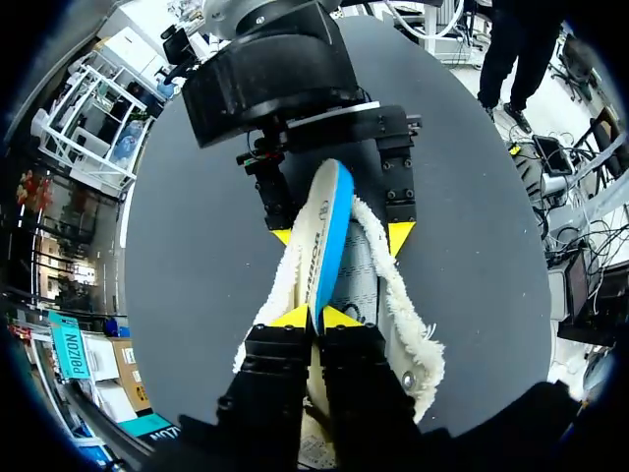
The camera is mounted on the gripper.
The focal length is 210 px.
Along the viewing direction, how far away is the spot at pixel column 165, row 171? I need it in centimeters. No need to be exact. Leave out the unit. 31
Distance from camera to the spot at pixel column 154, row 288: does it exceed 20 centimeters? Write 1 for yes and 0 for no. 1
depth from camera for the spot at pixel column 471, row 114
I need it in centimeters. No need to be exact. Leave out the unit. 17
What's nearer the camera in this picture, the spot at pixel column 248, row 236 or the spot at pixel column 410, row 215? spot at pixel column 410, row 215
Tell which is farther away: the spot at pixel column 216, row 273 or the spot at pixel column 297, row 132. spot at pixel column 216, row 273
